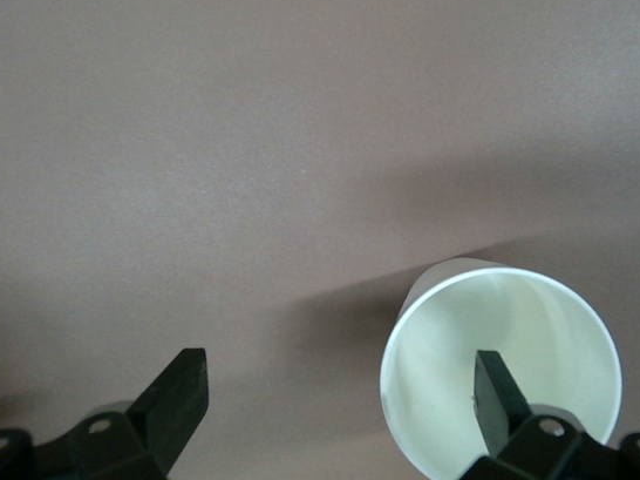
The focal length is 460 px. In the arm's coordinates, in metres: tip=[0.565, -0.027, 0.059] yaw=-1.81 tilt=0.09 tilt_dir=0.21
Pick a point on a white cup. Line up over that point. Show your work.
White cup: at (465, 306)
Spot straight below the gripper: (354, 325)
Offset right in the picture ~ 0.055 m
Offset up in the picture ~ 0.009 m
Picture right, in the arm's axes = (cos(yaw), sin(yaw)) = (cos(-1.81), sin(-1.81)) = (-0.237, -0.972)
Picture up, in the arm's axes = (-sin(yaw), cos(yaw)) = (0.972, -0.237)
Move = offset right * picture right + offset up * picture up = 0.055 * (-0.237, -0.972) + 0.009 * (0.972, -0.237) = (-0.004, -0.056) m
Target = tip + move = (0.565, -0.027) + (-0.004, -0.056) = (0.561, -0.083) m
Length of the move = sqrt((-0.004)**2 + (-0.056)**2) = 0.056 m
Already lined up (within 0.02 m)? 0.056 >= 0.02, so no
